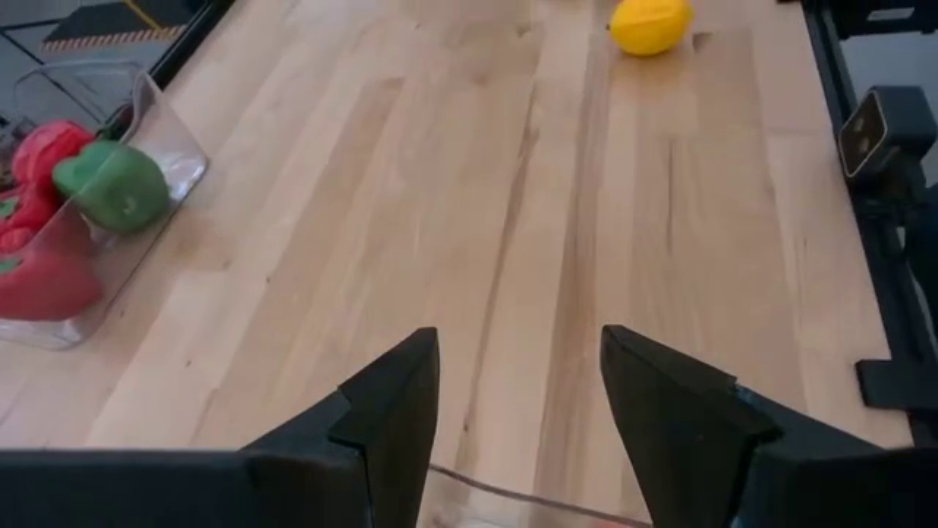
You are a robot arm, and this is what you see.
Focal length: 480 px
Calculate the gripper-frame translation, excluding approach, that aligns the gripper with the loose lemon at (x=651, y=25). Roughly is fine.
143mm to the right, 114mm up.
